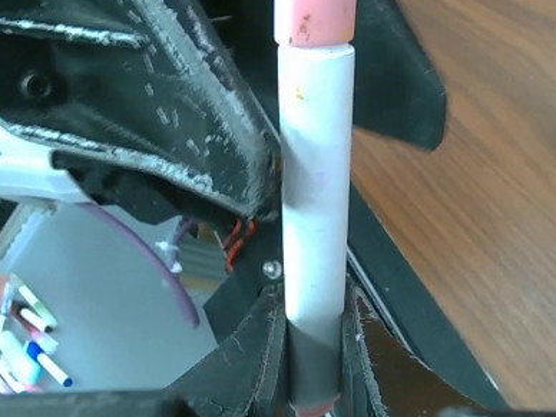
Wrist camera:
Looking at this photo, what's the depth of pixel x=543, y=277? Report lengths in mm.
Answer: 282
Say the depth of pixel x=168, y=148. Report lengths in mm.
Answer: 111
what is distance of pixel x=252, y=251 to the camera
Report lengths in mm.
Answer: 435
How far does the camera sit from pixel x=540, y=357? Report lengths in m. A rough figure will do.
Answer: 0.27
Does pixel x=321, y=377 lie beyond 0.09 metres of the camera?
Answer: yes
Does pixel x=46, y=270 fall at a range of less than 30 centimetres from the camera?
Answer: no
